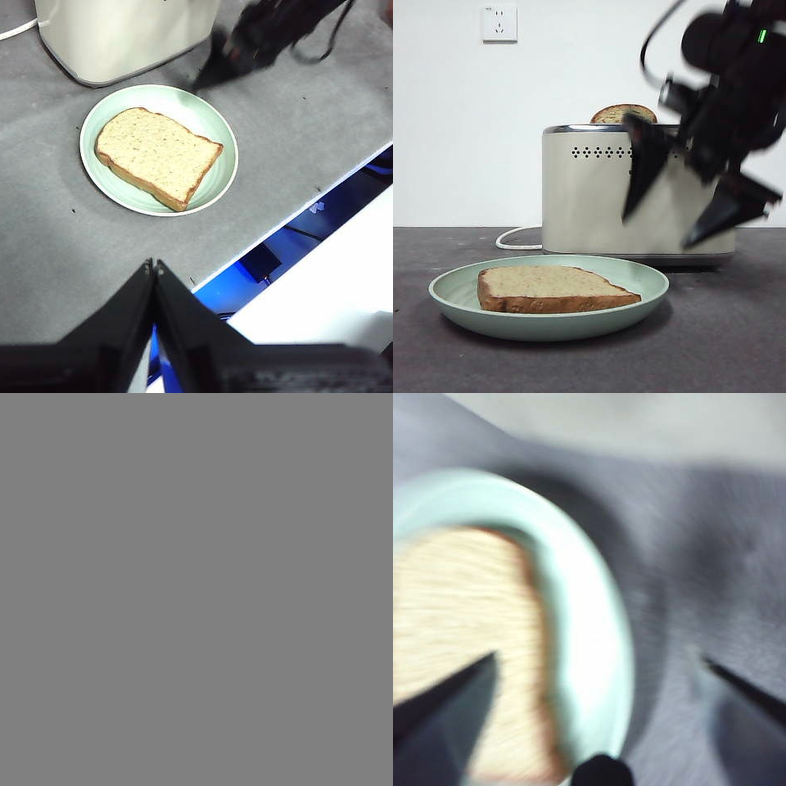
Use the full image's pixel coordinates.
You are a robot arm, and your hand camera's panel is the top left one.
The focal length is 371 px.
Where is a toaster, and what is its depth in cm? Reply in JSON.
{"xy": [123, 33], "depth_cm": 45.2}
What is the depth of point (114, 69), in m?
0.50
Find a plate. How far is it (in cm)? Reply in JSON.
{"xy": [213, 132], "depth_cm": 50.4}
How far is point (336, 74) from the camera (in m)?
0.60
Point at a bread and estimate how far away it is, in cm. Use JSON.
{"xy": [157, 156], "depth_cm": 46.1}
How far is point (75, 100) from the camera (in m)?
0.51
